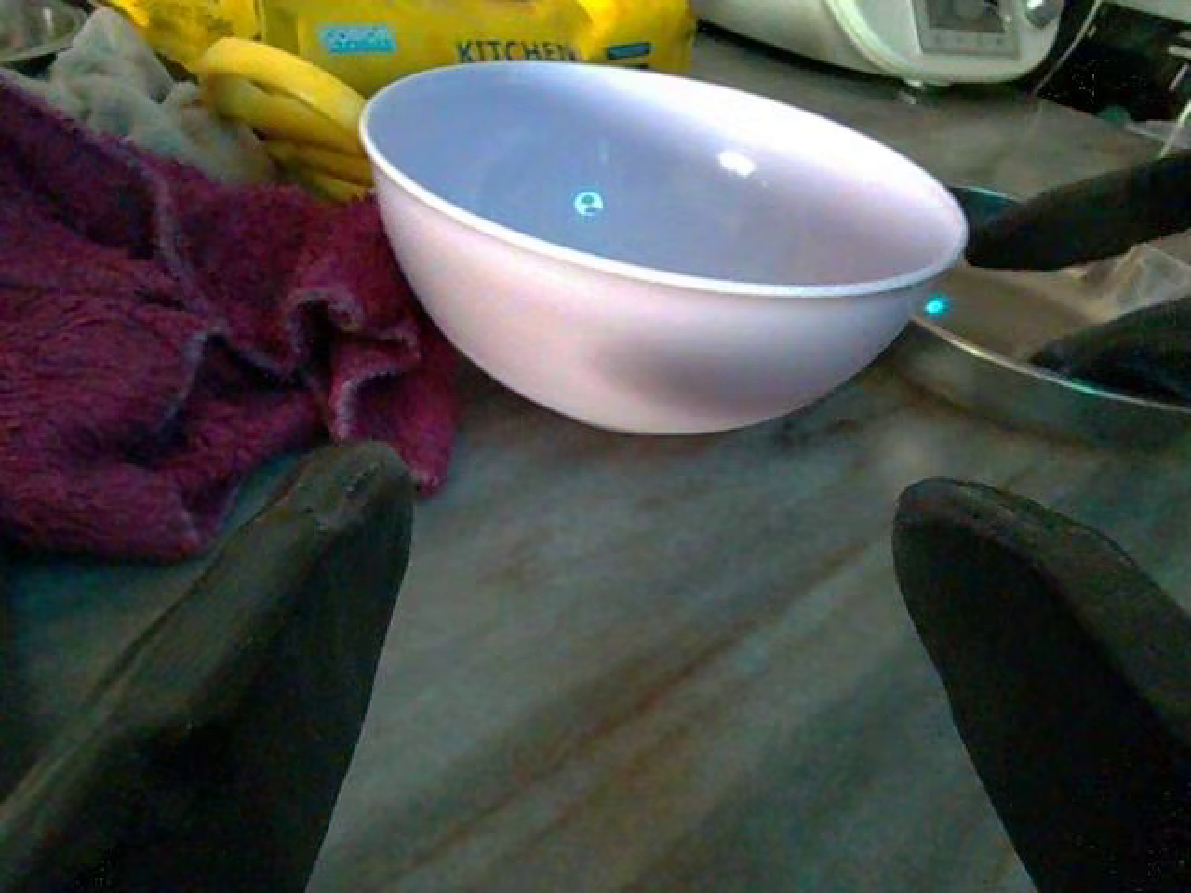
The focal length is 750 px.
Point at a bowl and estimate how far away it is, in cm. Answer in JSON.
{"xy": [659, 252], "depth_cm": 23.1}
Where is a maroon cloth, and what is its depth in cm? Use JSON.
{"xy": [200, 326], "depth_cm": 14.6}
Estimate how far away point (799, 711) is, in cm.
13.7
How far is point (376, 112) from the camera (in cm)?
17.0
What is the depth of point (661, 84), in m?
0.236
